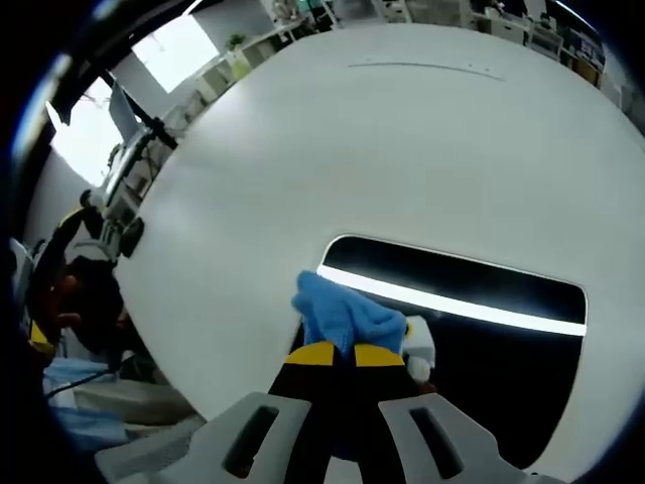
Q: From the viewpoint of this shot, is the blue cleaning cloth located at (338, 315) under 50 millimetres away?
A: no
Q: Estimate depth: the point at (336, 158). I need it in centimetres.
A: 20.7 centimetres
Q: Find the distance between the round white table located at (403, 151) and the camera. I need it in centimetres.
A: 18.6 centimetres
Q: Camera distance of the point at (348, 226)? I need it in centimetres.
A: 17.2 centimetres
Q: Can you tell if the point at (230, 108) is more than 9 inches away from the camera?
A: yes
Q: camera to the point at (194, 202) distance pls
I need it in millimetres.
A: 267 millimetres
